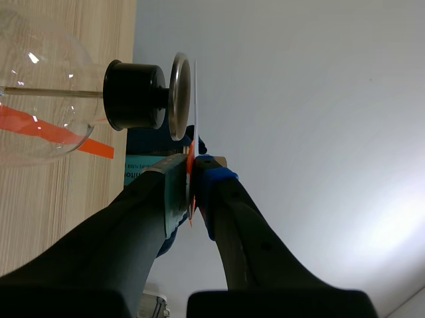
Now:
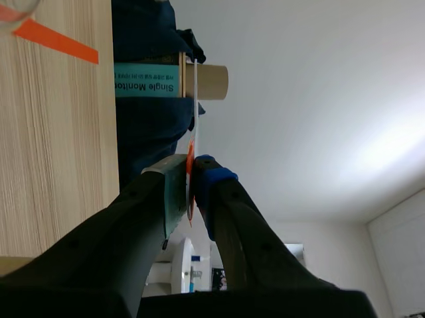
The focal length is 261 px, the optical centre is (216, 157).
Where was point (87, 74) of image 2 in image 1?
[103, 168]
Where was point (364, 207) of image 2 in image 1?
[378, 298]
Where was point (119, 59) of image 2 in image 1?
[130, 151]
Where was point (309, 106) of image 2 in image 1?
[305, 190]
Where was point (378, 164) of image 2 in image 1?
[383, 248]
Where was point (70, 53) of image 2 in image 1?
[92, 152]
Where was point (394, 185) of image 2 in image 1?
[406, 271]
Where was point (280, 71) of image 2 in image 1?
[276, 158]
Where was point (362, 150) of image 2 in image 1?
[364, 233]
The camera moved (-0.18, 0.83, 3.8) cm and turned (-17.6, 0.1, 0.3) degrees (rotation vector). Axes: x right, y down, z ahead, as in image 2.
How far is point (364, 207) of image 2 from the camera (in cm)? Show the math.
Same point in image 1: (378, 298)
Lens distortion: small
Without the rotation = (378, 298) rotated by (17.6, -0.1, -0.3) degrees = (361, 206)
Parallax in x = 361 - 364 = -3 px, too small to triangulate
Depth ≈ 210.8 cm
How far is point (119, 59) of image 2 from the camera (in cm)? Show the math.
Same point in image 1: (130, 151)
Lens distortion: small
Without the rotation = (130, 151) rotated by (17.6, -0.1, -0.3) degrees = (124, 68)
Parallax in y = 68 - 59 = 9 px, too small to triangulate
Depth ≈ 48.9 cm
